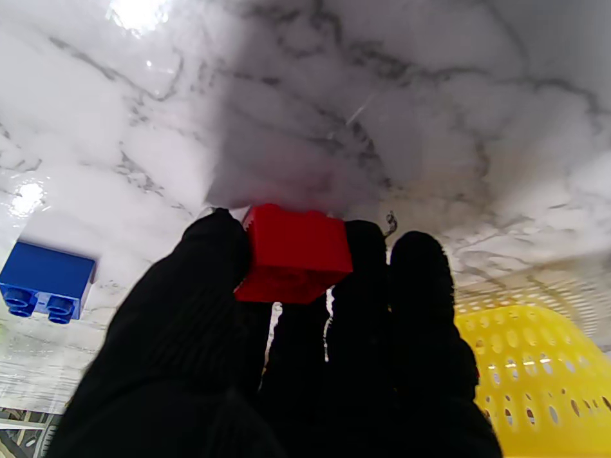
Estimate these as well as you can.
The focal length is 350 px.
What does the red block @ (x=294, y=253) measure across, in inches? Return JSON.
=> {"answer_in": 1.3}
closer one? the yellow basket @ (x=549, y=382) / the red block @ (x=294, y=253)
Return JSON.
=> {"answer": "red block"}
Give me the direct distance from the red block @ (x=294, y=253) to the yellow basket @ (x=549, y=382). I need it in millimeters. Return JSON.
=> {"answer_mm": 117}
